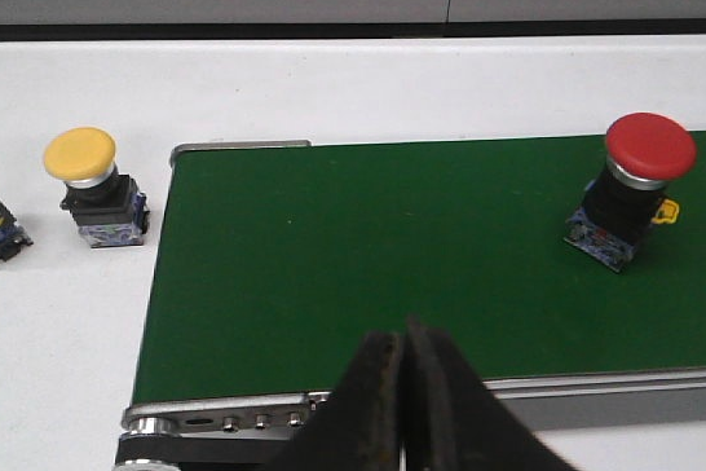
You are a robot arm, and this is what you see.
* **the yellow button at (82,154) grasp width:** 37 mm
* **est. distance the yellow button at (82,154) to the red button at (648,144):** 296 mm
